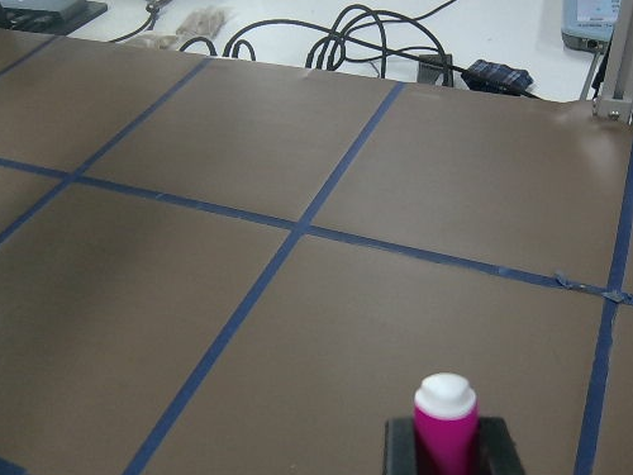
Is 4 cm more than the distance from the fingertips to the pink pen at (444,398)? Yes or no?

Yes

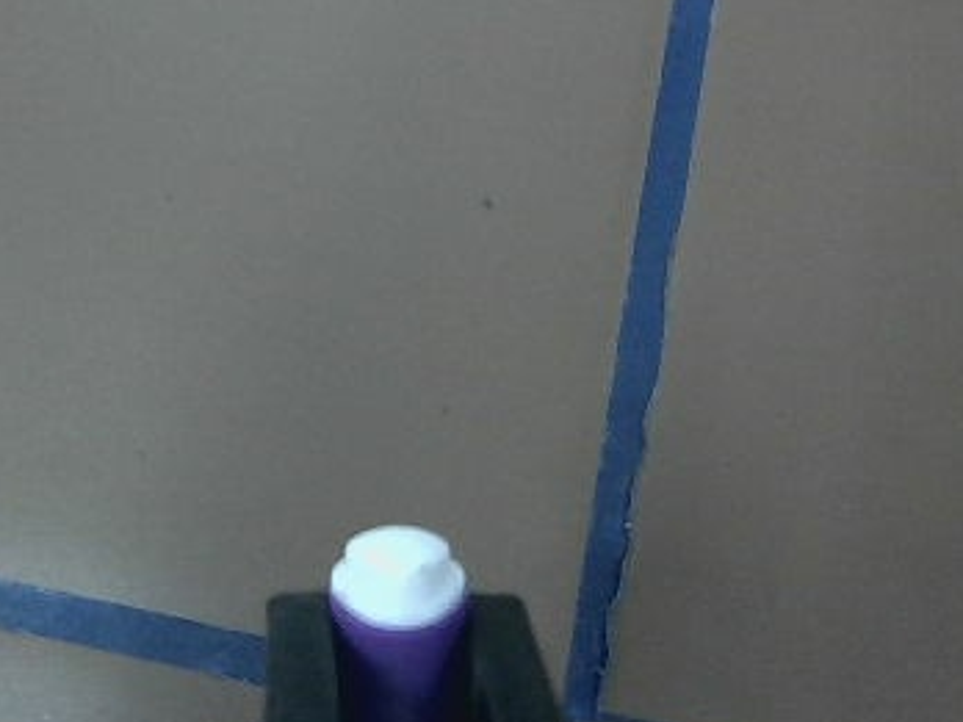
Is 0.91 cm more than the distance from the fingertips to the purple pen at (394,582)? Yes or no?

No

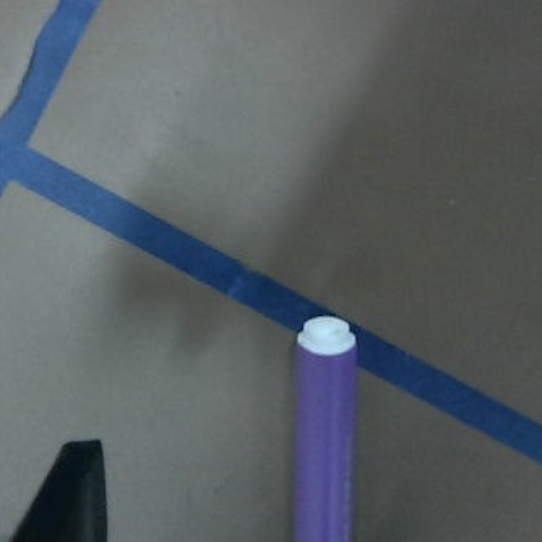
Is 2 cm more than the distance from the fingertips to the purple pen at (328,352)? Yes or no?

No

